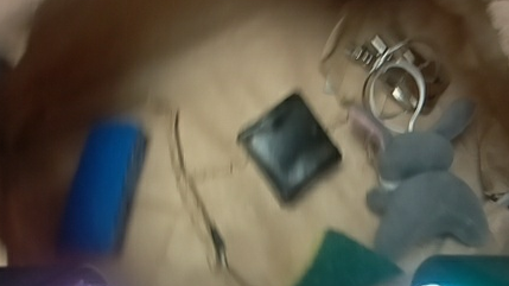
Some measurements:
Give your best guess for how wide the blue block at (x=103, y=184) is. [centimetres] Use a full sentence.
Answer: The width across the blue block at (x=103, y=184) works out to 3.3 centimetres.
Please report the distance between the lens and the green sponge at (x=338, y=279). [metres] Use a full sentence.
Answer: The estimated depth of the green sponge at (x=338, y=279) from the camera is 0.198 metres.
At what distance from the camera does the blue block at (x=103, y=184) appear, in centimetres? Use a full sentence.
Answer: In camera coordinates, the blue block at (x=103, y=184) has a depth of 21.0 centimetres.
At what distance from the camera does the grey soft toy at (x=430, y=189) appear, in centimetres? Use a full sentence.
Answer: The camera sees the grey soft toy at (x=430, y=189) at a depth of 19.2 centimetres.
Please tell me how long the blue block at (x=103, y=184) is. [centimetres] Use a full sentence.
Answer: The estimated length of the blue block at (x=103, y=184) is 7.6 centimetres.
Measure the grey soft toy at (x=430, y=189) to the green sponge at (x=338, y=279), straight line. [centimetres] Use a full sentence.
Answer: Going straight from the grey soft toy at (x=430, y=189) to the green sponge at (x=338, y=279) covers 6.4 centimetres.
